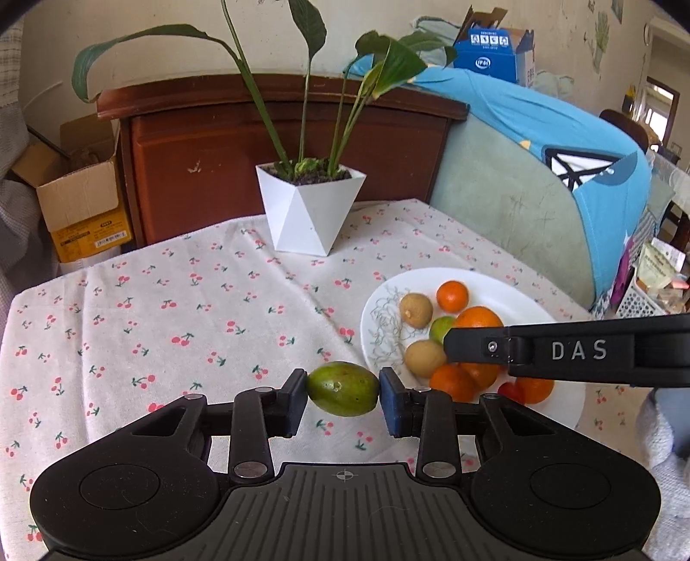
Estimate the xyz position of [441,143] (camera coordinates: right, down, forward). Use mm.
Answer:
(154, -251, 463)

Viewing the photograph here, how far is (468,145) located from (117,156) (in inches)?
20.77

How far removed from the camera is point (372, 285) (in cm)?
31.0

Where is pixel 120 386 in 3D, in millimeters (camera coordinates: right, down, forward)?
(-155, 61, 176)

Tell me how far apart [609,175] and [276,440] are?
17.77 inches

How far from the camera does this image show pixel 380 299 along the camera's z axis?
27.0 centimetres

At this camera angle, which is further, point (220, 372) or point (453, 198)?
point (453, 198)

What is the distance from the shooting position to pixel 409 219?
17.18 inches

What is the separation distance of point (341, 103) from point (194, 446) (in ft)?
1.10

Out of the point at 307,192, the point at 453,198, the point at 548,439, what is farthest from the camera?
the point at 453,198

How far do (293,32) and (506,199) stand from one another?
589 millimetres

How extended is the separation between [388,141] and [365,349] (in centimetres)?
31.1

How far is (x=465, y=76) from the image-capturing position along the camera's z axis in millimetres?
408

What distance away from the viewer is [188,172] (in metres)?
0.28

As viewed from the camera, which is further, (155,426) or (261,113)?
(261,113)

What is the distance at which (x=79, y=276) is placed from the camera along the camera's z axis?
248mm

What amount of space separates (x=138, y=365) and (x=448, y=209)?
0.50 meters

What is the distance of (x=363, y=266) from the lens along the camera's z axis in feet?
1.09

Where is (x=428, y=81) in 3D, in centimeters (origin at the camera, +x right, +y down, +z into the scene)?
(14.4, -37.9, 45.7)

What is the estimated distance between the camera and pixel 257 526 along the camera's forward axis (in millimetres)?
44

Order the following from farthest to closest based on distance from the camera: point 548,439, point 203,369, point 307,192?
point 307,192 > point 203,369 > point 548,439

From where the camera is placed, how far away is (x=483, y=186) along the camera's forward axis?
44.9 cm

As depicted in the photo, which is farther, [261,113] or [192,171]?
[192,171]
